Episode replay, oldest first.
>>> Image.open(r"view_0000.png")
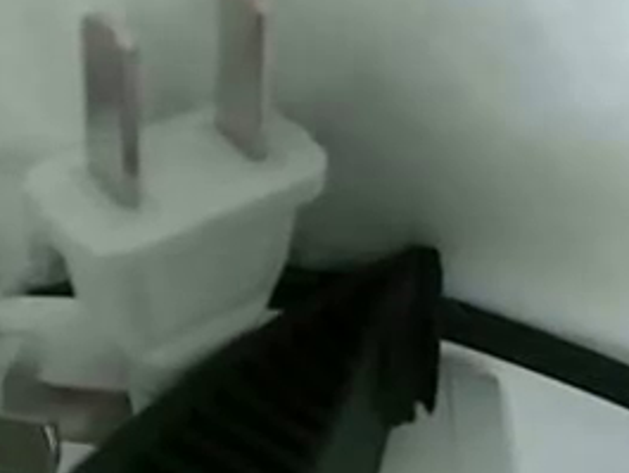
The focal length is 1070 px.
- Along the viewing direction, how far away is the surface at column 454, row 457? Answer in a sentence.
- The distance between the lens and the surface at column 454, row 457 is 12 cm.
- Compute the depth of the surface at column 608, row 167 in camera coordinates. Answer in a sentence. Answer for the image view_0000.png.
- Measured from the camera, the surface at column 608, row 167 is 11 cm away.
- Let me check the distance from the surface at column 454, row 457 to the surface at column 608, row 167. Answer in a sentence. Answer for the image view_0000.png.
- The real-world distance between the surface at column 454, row 457 and the surface at column 608, row 167 is approximately 4 cm.
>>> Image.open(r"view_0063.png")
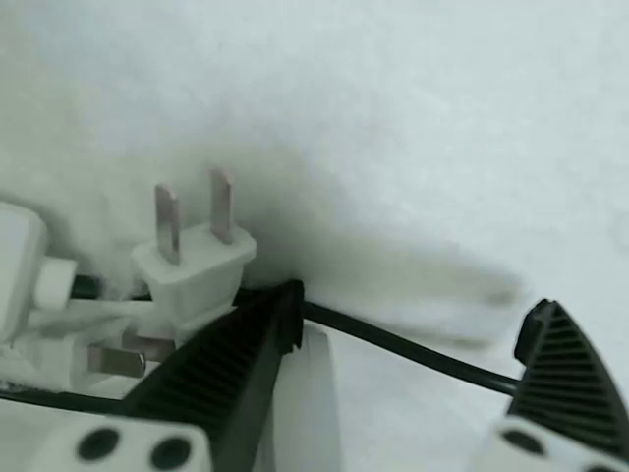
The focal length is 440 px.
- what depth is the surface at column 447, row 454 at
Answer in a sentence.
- The range from the camera to the surface at column 447, row 454 is 21 cm.
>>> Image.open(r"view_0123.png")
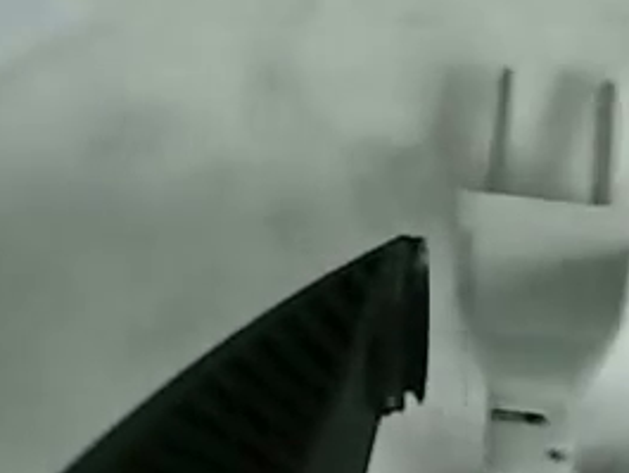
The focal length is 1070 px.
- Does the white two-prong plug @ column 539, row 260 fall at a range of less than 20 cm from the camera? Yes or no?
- Yes
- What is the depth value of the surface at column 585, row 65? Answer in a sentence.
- From where the picture was taken, the surface at column 585, row 65 is about 15 cm away.
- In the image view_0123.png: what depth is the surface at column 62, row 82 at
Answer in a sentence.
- Seen from the camera, the surface at column 62, row 82 lies at a depth of 15 cm.
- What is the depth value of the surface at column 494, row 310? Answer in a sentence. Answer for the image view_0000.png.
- The surface at column 494, row 310 appears at a camera distance of 13 cm.
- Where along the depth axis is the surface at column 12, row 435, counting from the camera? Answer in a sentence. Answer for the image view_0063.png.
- The surface at column 12, row 435 is at a depth of 16 cm.
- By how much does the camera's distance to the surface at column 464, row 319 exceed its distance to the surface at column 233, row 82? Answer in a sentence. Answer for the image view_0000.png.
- The distance from the camera to the surface at column 464, row 319 minus the distance to the surface at column 233, row 82 comes out to 3 cm.
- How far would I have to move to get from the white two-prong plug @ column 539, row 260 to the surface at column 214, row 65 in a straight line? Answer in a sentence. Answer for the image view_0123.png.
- The direct distance between the white two-prong plug @ column 539, row 260 and the surface at column 214, row 65 works out to 5 cm.
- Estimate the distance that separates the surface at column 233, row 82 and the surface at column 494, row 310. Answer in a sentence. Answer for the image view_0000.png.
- distance from the surface at column 233, row 82 to the surface at column 494, row 310 is roughly 5 cm
